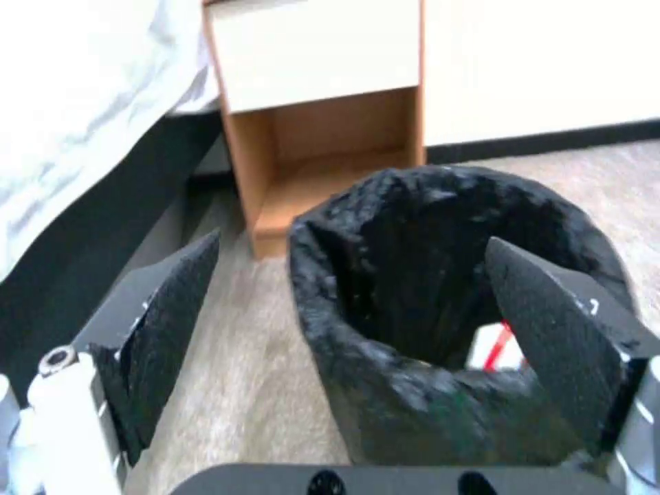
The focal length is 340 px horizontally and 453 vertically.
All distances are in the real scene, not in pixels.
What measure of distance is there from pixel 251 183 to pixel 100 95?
16.34 inches

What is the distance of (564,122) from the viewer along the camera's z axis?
943 mm

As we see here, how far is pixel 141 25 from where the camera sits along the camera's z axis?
1.359 ft

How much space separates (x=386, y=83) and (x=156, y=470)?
60.6 cm

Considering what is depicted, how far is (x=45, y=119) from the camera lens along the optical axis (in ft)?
1.02

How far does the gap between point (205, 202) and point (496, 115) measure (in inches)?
34.67

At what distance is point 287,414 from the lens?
0.53 m

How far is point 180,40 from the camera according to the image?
20.75 inches

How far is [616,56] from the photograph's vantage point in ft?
2.80

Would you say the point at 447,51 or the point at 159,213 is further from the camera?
the point at 447,51

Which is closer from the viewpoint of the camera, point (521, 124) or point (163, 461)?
point (163, 461)

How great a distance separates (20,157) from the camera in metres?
0.29

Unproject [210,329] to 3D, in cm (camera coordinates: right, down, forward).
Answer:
(-23.9, 12.6, 67.7)

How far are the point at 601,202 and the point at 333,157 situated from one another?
66.9 cm

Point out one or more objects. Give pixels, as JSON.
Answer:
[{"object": "red-and-white carton", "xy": [496, 343]}]

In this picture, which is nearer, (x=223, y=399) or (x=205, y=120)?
(x=223, y=399)

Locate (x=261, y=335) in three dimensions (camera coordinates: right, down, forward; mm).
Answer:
(-130, 130, 648)

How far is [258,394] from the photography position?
561 millimetres
